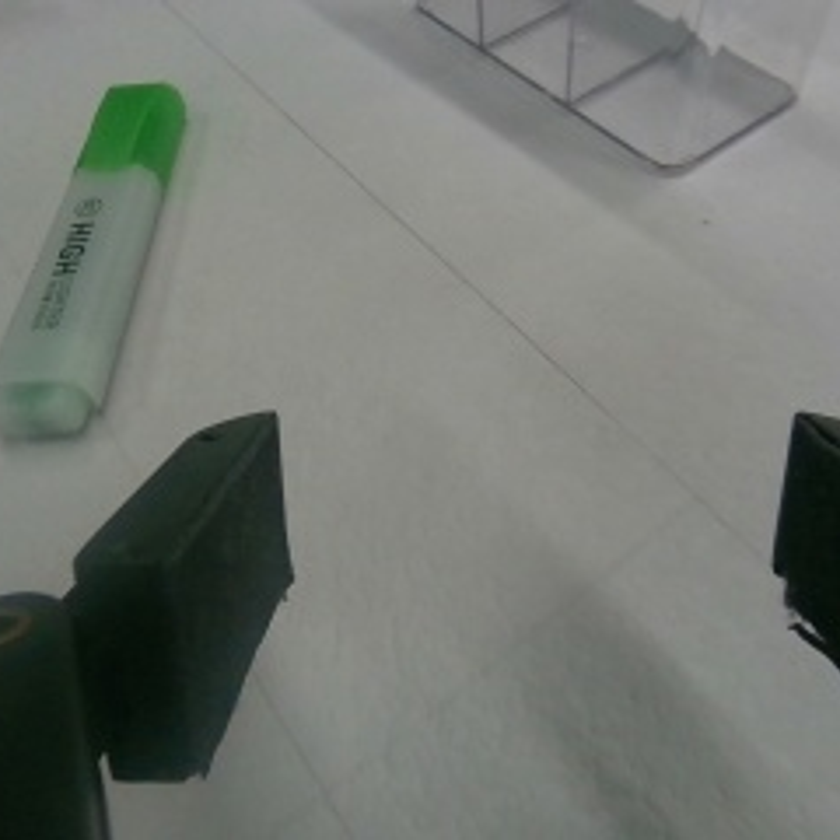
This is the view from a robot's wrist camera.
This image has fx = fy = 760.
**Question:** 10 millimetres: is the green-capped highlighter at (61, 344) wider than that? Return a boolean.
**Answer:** True

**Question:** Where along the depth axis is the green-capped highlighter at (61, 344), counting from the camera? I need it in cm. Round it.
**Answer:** Somewhere near 18 centimetres.

